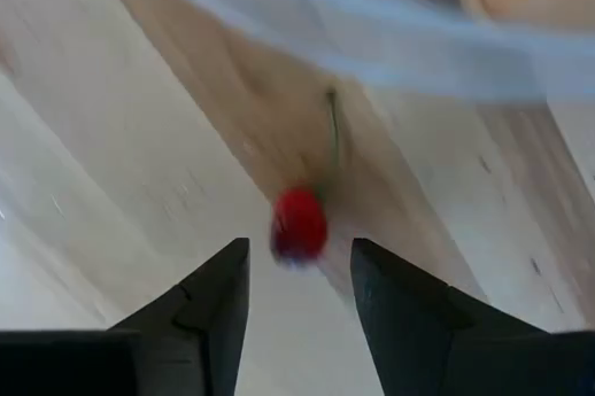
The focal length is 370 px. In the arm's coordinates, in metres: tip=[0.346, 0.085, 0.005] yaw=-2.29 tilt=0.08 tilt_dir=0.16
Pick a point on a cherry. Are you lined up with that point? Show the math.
Cherry: pixel (299, 223)
Spot straight below the gripper: (307, 247)
Offset right in the picture ≈ -0.003 m
Offset up in the picture ≈ 0.008 m
Picture right, in the arm's axes = (cos(yaw), sin(yaw)) = (cos(-2.29), sin(-2.29)) = (-0.659, -0.752)
Picture up, in the arm's axes = (-sin(yaw), cos(yaw)) = (0.752, -0.659)
Move = offset right × picture right + offset up × picture up = -0.003 × (-0.659, -0.752) + 0.008 × (0.752, -0.659) = (0.008, -0.003) m
Goal = tip + move = (0.346, 0.085) + (0.008, -0.003) = (0.354, 0.082) m
Length of the move = √(0.008² + (-0.003)²) = 0.009 m
Lined up (within 0.02 m)? 0.009 < 0.02, so yes
